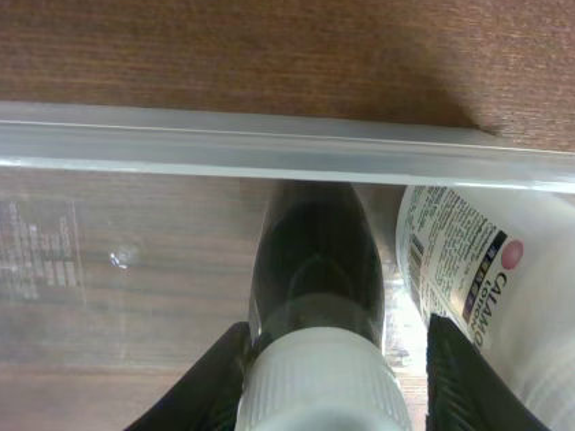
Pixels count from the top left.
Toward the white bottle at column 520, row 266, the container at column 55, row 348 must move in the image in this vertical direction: up.
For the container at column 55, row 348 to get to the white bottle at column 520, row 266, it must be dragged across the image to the right.
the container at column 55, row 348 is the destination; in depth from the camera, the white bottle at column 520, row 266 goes farther
